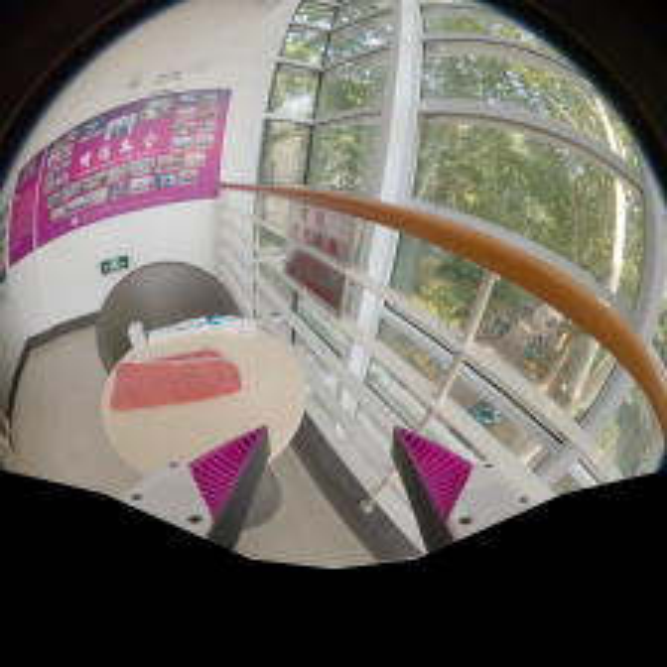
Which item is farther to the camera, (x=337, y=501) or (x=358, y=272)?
(x=337, y=501)

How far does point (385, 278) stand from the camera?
1.994m

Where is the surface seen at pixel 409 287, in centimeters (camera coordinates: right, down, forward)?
(56.7, -34.0, 188.7)

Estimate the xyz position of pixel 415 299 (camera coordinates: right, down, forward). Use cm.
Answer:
(60.6, -24.9, 187.1)

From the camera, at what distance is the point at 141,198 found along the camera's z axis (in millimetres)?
1604

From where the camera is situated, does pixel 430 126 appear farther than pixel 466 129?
Yes

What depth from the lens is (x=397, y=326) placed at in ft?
6.412

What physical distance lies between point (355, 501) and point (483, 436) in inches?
35.82

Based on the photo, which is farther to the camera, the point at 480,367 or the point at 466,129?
the point at 466,129

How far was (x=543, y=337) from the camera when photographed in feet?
3.452

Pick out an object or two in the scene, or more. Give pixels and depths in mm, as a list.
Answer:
- pink towel (177, 379): 573 mm
- curved wooden handrail (448, 239): 385 mm
- grey chair (165, 299): 1215 mm
- small round white table (135, 436): 420 mm

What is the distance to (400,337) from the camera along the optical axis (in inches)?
79.61

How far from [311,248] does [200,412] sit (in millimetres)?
584

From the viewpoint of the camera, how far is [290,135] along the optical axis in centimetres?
213.0

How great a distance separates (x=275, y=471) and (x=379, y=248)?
5.253 ft

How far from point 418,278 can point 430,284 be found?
0.356 ft

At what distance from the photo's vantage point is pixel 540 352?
3.549 ft

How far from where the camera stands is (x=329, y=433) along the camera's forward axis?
41.54 inches
